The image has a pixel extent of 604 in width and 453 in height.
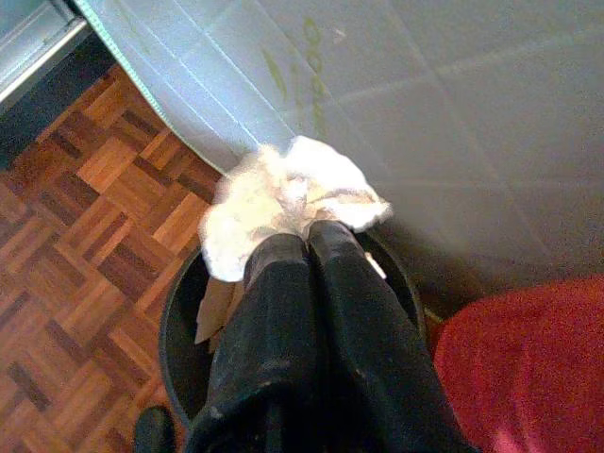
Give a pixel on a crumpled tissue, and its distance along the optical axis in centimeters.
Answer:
(283, 203), 11.2 centimeters

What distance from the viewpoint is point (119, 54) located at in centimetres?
52.8

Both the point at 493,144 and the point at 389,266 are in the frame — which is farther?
the point at 389,266

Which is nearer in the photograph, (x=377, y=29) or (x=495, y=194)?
(x=377, y=29)

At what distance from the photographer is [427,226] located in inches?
14.55

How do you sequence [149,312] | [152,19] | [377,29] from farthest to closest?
[149,312], [152,19], [377,29]

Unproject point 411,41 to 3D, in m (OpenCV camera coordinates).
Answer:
(0.060, -0.096, 0.196)

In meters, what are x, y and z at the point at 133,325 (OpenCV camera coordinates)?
(-0.317, 0.197, 0.720)

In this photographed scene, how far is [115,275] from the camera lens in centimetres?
75.9

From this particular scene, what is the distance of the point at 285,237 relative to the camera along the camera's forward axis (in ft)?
0.322

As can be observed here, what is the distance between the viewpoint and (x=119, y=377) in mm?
690

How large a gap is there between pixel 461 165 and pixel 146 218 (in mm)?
688

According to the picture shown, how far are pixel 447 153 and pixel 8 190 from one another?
3.211ft

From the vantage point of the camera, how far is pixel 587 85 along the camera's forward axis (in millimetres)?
160

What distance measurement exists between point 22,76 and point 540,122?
3.352 ft

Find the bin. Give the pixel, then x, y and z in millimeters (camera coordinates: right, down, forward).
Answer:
[179,321], at (-135, 112, 427)

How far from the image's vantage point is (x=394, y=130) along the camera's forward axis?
269 mm

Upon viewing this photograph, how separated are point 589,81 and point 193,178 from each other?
737 mm

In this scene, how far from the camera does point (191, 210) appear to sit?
0.784 m
